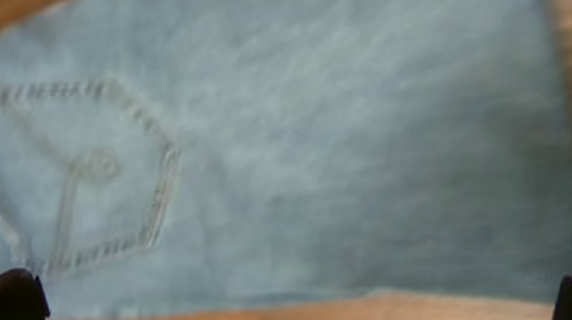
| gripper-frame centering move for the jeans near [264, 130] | 1.9 cm left; 6.0 cm down. |
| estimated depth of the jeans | 28.2 cm. |
